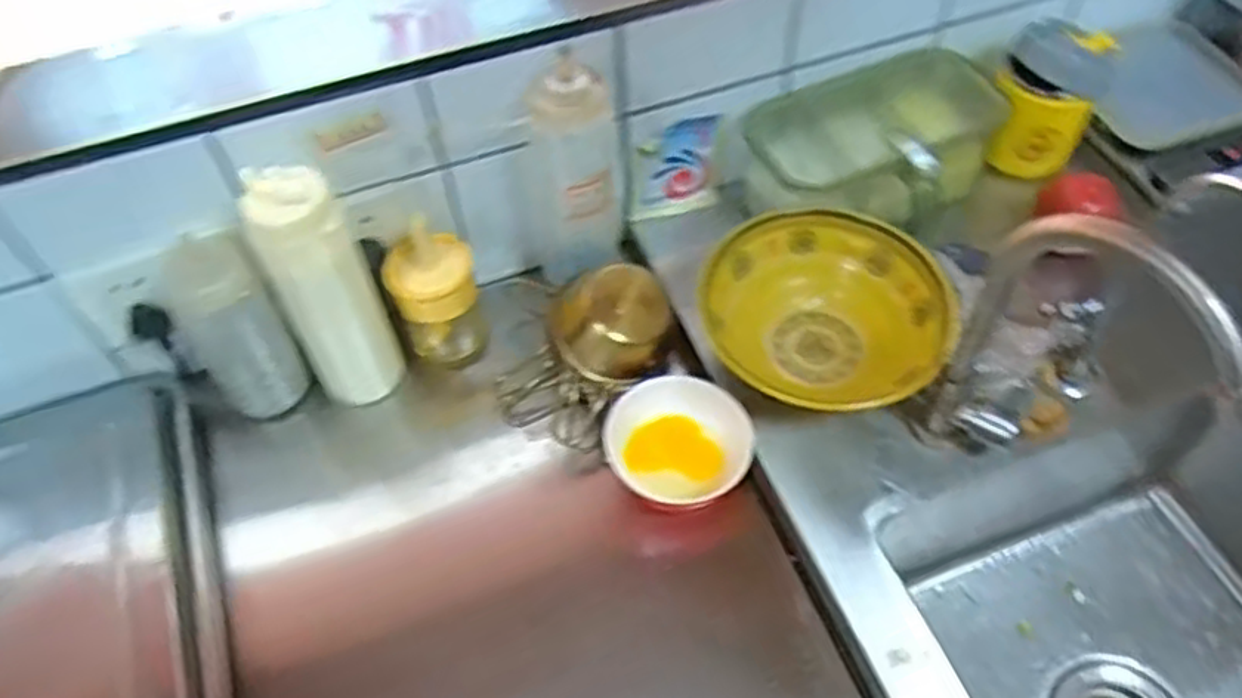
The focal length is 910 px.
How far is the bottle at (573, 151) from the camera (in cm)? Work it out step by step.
Edges: (564, 47), (579, 274)
Actual size: about 18.6 cm
Size in pixels = sqrt((579 - 564)^2 + (274 - 47)^2) = 227 px
Depth = focal length * actual size / size in pixels = 910 * 18.6 / 227 = 74.6 cm
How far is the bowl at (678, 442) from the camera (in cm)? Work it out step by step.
Edges: (601, 441), (756, 441)
Actual size: about 11.8 cm
Size in pixels = 756 - 601 = 155 px
Depth = focal length * actual size / size in pixels = 910 * 11.8 / 155 = 69.3 cm
